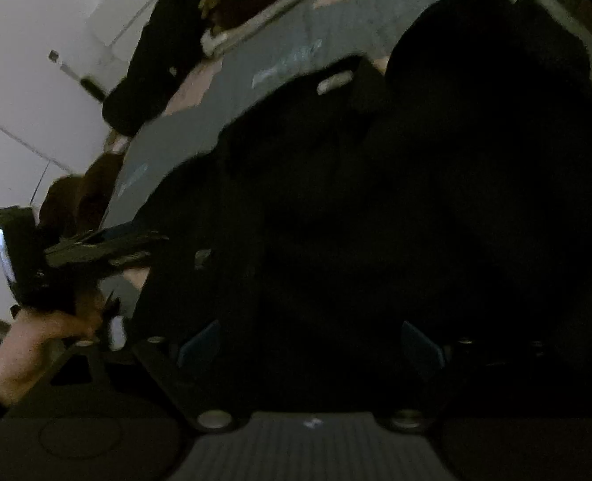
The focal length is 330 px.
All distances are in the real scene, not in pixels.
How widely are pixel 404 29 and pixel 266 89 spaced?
0.270m

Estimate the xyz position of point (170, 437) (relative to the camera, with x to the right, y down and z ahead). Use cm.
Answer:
(-2.3, 3.5, 4.9)

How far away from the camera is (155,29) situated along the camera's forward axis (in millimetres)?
778

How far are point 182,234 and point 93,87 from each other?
4.729 feet

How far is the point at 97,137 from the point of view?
164.4 centimetres

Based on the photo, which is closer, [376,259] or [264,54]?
[376,259]

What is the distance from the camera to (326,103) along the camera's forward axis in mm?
424

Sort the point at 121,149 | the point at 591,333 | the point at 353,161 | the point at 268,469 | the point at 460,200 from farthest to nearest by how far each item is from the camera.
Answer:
the point at 121,149 → the point at 353,161 → the point at 460,200 → the point at 591,333 → the point at 268,469

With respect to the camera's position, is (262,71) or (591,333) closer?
(591,333)

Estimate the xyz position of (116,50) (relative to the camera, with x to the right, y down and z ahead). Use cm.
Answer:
(-80.6, -83.9, 112.2)

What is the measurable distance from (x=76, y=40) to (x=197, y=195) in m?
1.374

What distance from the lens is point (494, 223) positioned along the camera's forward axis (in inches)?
8.60

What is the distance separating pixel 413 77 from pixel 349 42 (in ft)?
0.749

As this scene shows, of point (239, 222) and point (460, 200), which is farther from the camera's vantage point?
point (239, 222)

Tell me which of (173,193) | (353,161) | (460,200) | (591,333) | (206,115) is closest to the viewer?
(591,333)

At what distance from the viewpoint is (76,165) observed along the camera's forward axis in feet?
5.939

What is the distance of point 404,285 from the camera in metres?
0.251

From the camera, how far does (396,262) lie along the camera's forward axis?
0.263 metres

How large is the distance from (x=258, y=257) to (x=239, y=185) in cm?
11.2

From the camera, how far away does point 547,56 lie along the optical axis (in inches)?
6.97

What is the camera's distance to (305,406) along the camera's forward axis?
0.841 ft

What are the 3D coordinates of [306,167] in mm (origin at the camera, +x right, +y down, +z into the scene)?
(12, -84, 372)

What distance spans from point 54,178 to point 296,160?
84.32 inches
